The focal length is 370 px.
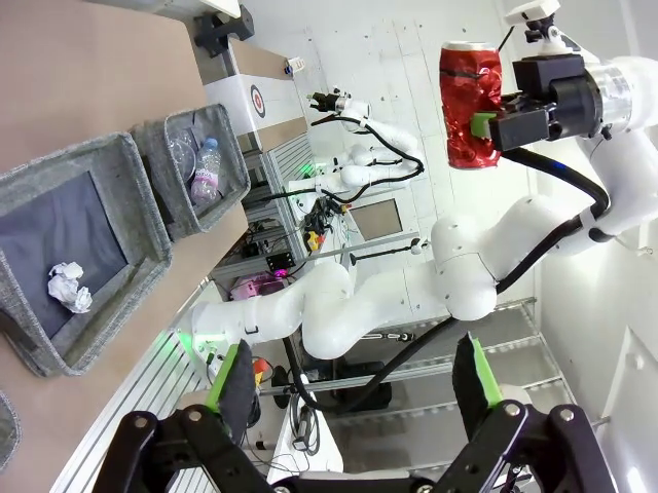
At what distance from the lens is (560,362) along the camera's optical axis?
3096 mm

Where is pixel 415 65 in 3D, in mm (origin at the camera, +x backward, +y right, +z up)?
(-2962, 724, 1654)

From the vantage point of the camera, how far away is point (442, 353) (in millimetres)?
3636

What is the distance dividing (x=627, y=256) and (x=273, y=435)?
2148mm

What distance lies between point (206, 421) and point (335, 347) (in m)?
0.674

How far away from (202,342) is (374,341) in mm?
3374

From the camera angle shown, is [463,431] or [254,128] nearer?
[254,128]

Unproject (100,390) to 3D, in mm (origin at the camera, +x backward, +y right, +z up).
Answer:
(-411, -316, -187)

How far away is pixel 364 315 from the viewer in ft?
2.504

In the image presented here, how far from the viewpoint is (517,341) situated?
11.057 ft

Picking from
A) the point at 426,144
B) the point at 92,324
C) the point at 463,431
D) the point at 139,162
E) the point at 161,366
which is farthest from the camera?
the point at 426,144

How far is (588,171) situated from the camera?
2078 mm

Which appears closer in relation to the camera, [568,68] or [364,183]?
[568,68]

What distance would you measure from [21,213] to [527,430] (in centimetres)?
50.2

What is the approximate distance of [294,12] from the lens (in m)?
2.876

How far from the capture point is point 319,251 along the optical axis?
2072 mm

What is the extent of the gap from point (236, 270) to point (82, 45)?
169.1 centimetres

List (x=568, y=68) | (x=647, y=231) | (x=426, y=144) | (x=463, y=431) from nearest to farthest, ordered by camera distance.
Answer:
(x=568, y=68)
(x=647, y=231)
(x=463, y=431)
(x=426, y=144)

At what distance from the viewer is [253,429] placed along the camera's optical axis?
1062mm

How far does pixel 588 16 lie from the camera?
1.490 metres

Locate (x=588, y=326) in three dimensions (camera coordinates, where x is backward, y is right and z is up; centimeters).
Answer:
(-243.6, 201.6, -58.4)

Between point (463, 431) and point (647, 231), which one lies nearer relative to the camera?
point (647, 231)

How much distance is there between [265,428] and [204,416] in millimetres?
1126
